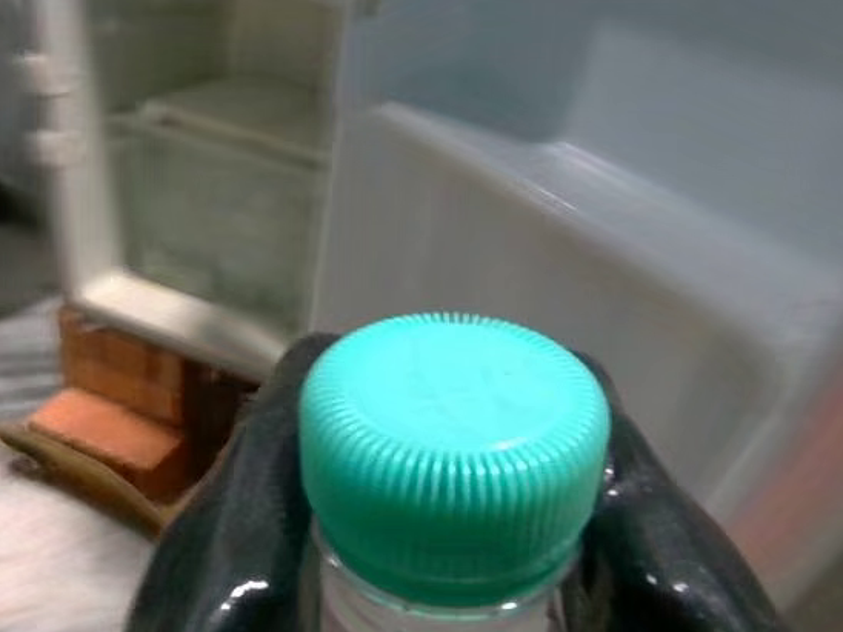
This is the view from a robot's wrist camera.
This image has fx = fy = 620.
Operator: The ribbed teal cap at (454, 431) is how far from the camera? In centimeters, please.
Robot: I'd estimate 5.8 cm.
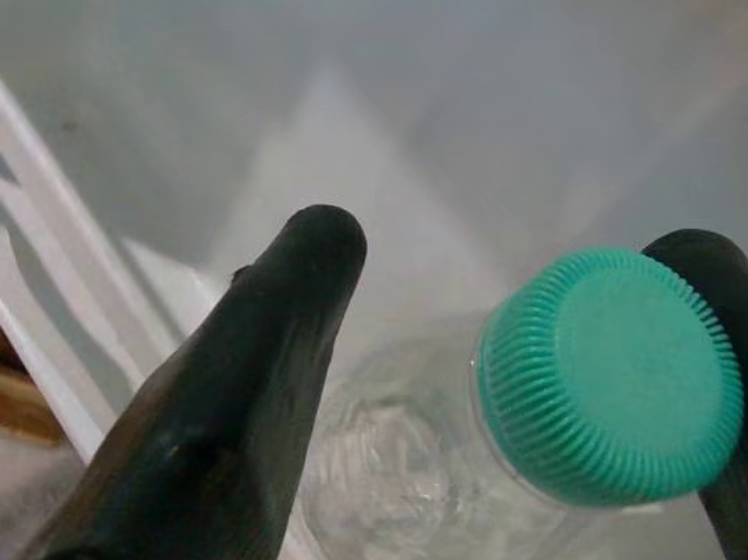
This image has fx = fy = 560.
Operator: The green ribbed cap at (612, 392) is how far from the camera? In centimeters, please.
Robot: I'd estimate 6.7 cm.
